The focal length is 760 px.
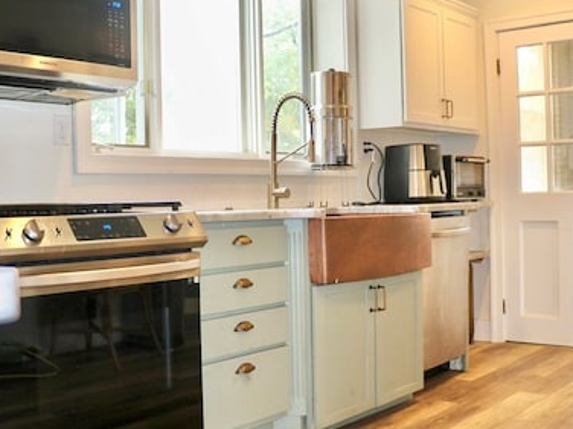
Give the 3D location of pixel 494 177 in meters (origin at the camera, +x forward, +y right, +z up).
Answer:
(4.78, 1.31, 0.24)

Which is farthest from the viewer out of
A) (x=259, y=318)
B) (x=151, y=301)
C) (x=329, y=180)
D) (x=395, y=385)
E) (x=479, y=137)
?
(x=479, y=137)

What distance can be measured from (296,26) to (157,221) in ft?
7.35

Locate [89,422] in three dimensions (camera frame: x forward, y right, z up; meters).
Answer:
(2.10, -0.54, -0.57)

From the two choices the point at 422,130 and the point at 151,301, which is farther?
the point at 422,130

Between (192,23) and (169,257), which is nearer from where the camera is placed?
(169,257)

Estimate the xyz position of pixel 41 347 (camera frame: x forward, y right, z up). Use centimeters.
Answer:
(198, -64, -35)

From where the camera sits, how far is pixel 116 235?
2.12m

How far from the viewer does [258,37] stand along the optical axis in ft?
12.4

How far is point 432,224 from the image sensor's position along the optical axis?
375cm

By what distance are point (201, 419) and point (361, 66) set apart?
2.45m

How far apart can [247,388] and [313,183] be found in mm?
1527

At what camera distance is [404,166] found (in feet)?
13.7

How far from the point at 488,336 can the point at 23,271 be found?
3.49 m

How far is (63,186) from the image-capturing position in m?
2.73

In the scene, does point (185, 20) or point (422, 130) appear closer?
point (185, 20)

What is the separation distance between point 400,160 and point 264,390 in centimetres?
190

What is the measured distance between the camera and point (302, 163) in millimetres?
3841

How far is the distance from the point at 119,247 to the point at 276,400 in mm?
954

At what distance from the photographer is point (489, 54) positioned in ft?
15.7

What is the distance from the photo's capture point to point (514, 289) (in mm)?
4714

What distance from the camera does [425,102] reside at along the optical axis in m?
4.25

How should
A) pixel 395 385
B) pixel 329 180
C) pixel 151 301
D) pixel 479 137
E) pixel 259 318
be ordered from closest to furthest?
pixel 151 301 < pixel 259 318 < pixel 395 385 < pixel 329 180 < pixel 479 137
